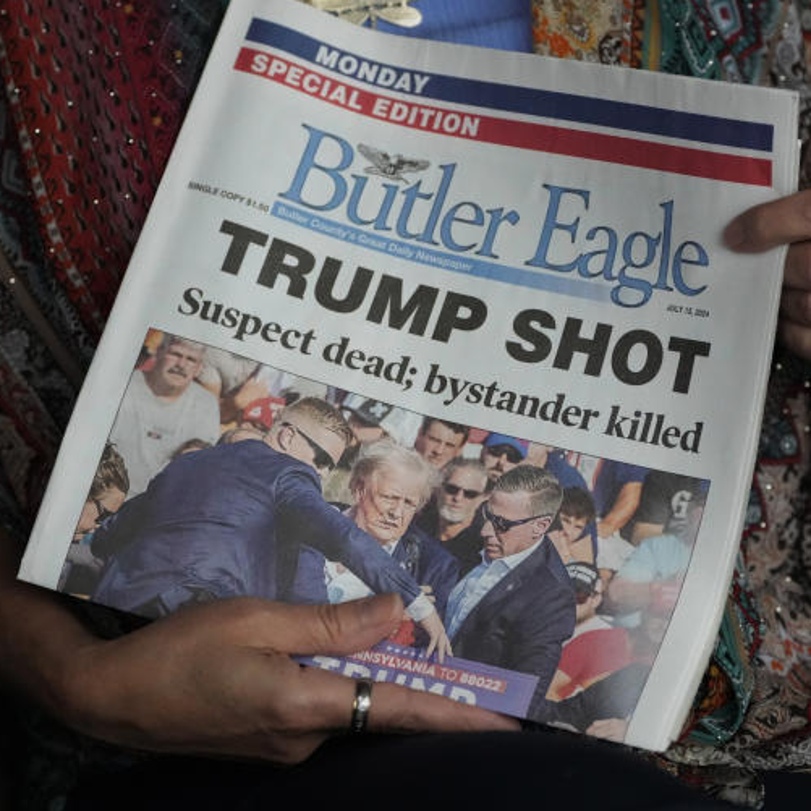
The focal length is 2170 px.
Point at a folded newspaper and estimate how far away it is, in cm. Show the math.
Position in the image: (441, 363)
Opposite edges: (97, 350), (764, 382)
Apparent span = √((764 − 97)² + (382 − 350)²) = 668 px
Actual span ≈ 30.1 cm
Distance = focal length × actual span / apparent span = 2170 × 30.1 / 668 = 97.8 cm
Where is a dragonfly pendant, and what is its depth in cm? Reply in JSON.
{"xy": [379, 0], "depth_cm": 108.8}
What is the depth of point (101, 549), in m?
0.964
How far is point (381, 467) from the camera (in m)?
0.973
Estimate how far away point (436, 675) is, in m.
0.970
